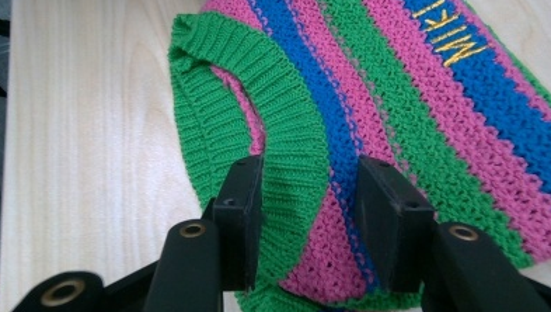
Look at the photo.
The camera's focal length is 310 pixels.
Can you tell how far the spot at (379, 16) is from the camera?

Maybe 11.7 centimetres.

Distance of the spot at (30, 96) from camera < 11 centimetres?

no

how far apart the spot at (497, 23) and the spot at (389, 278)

My estimate is 14.3 centimetres.

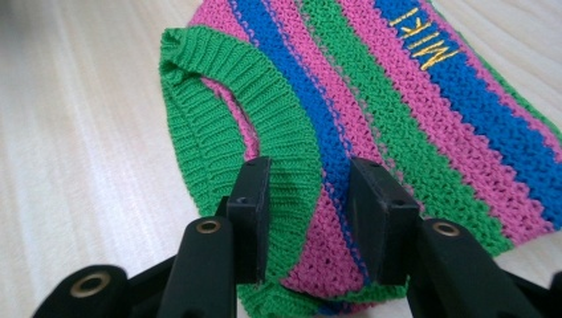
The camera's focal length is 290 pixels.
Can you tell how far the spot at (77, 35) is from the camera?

Maybe 16.9 centimetres.

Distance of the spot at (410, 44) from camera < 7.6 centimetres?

no

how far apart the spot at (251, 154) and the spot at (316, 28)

My estimate is 6.5 centimetres.

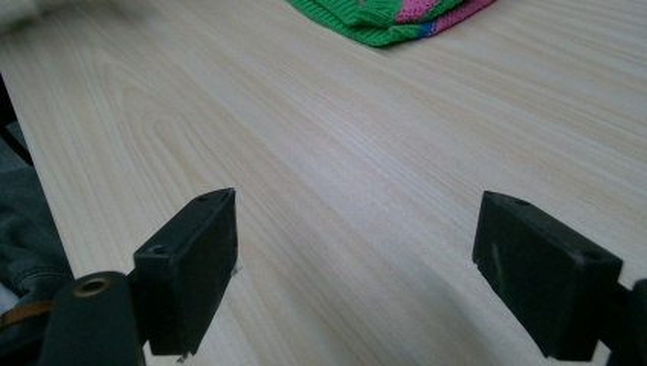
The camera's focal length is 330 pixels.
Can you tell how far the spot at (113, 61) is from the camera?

Maybe 25.0 centimetres.

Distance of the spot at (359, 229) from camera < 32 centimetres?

yes

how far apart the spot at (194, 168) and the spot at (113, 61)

My estimate is 14.6 centimetres.

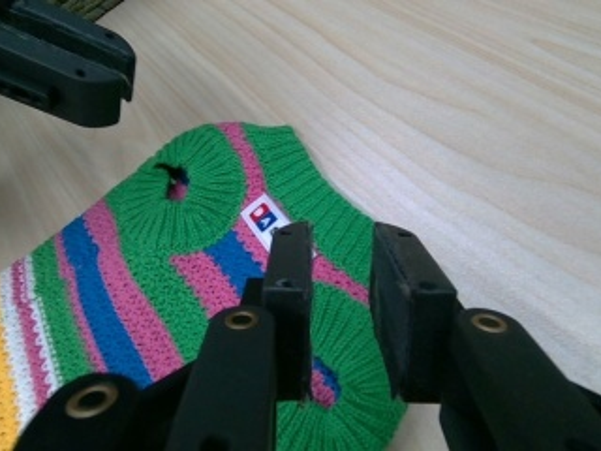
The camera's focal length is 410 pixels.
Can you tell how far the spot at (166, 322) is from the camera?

Maybe 16.4 centimetres.

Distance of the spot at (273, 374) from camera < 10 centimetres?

yes

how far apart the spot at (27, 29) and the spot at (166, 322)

My estimate is 11.8 centimetres.

